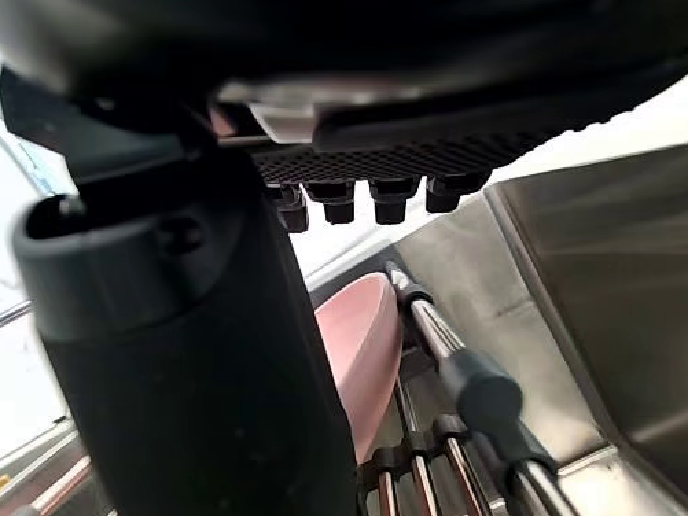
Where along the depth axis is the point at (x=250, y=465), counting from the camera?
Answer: 5.3 cm
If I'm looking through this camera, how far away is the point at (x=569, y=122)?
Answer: 6.0 cm
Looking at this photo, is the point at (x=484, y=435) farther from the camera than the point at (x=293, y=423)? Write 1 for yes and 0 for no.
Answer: 1
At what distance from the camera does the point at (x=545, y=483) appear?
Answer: 6.9 cm
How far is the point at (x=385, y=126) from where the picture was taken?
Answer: 6.2 cm
